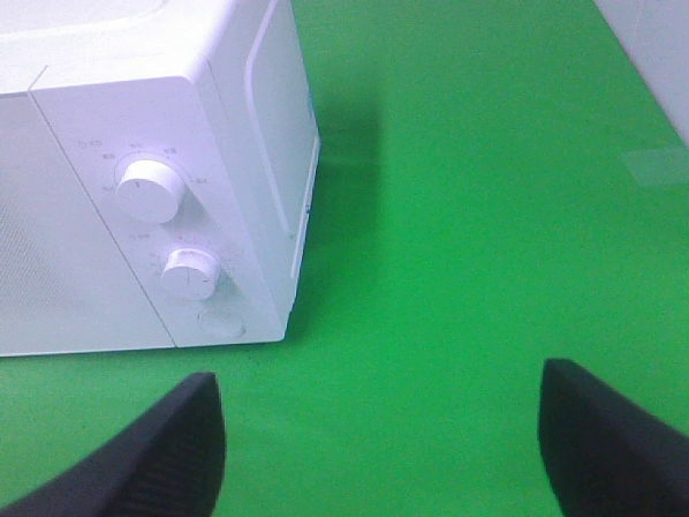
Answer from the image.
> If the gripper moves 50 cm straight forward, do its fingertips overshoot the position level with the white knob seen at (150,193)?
Yes.
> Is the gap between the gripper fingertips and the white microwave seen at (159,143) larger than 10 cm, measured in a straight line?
Yes.
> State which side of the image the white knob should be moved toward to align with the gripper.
Right.
